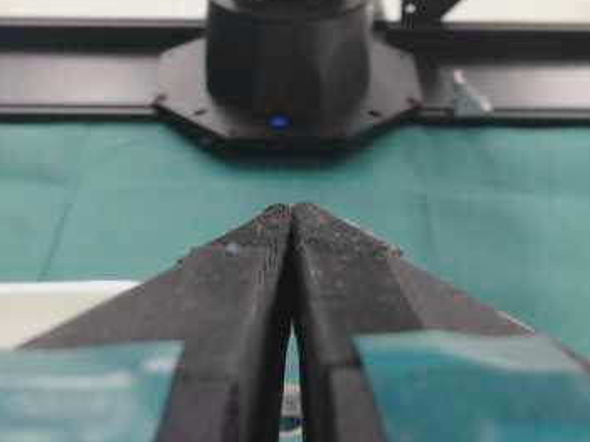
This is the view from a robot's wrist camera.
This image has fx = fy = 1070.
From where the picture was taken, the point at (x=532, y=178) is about 76 centimeters away.
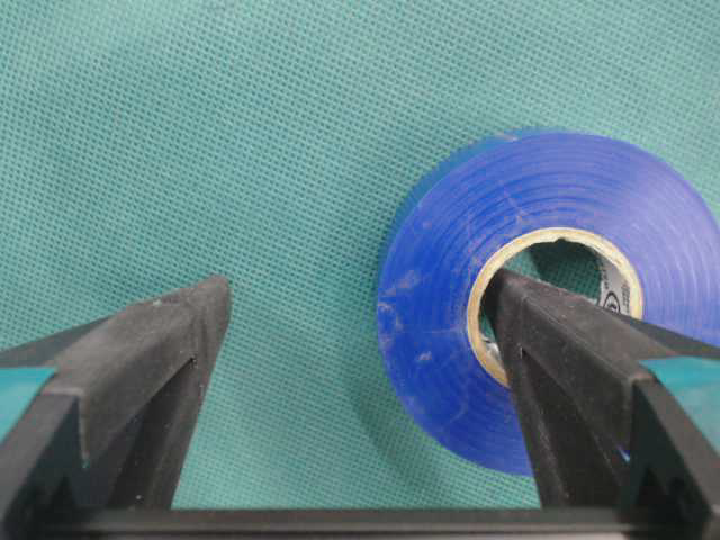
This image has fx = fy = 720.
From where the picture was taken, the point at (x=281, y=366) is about 17 centimeters away.
